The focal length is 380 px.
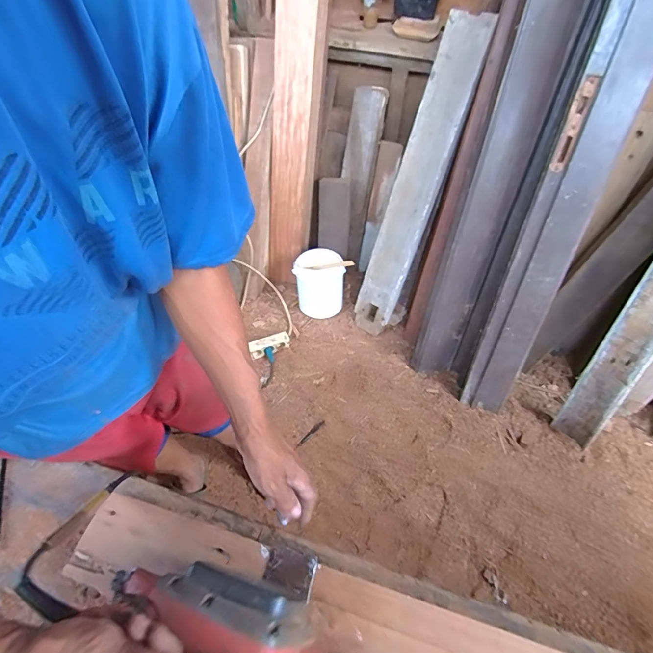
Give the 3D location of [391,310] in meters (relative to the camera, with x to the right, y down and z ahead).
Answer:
(0.238, -0.061, 1.409)

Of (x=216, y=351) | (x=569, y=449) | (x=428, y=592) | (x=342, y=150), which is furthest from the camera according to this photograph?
(x=342, y=150)

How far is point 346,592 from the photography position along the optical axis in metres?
0.462

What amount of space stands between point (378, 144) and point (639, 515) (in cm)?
145.4

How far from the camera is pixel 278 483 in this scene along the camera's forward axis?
466 mm

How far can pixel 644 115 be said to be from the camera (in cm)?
104.6

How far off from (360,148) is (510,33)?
2.064 feet

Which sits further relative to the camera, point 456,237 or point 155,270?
point 456,237

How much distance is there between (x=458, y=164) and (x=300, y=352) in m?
0.779

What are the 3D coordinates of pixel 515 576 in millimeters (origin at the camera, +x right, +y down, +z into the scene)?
(502, 665, 1042)

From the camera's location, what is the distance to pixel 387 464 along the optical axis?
1.198m

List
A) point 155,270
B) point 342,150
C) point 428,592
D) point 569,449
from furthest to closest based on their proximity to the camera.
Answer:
point 342,150, point 569,449, point 428,592, point 155,270

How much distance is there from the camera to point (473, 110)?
1.033 m

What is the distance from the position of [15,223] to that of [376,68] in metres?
1.414

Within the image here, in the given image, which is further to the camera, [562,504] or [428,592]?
[562,504]

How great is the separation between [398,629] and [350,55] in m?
1.509

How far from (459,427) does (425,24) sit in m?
1.252

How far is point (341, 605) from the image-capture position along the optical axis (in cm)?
45.4

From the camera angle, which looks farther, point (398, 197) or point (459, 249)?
point (398, 197)

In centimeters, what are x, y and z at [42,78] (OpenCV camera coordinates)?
(-14.4, -12.5, 19.1)

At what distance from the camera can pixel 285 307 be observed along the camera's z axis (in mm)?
1503

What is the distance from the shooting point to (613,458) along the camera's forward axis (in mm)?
1238

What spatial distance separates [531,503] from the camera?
114.7 cm
